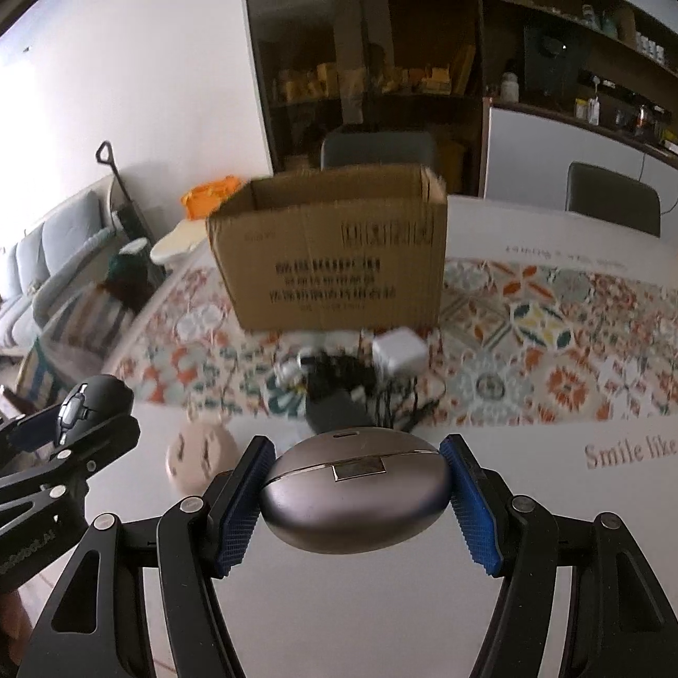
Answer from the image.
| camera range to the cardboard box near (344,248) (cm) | 27.3 |
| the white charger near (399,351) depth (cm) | 29.9 |
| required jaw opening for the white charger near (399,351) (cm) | 5.3 |
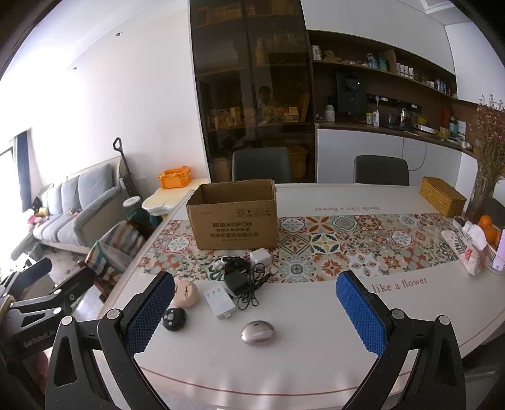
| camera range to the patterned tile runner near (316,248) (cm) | 51.7 |
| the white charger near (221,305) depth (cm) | 37.2 |
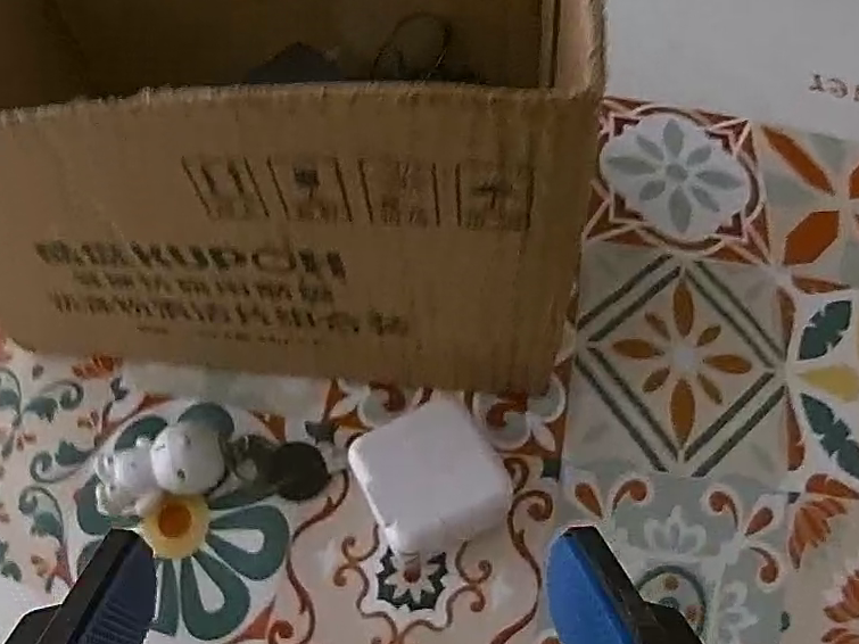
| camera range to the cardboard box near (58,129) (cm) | 15.1 |
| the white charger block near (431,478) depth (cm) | 21.9 |
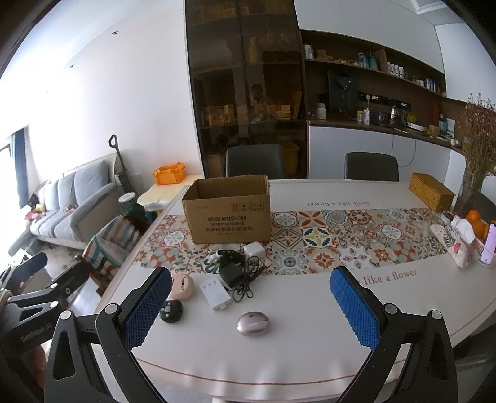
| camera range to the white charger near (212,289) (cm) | 39.6 |
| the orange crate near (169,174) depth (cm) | 166.5 |
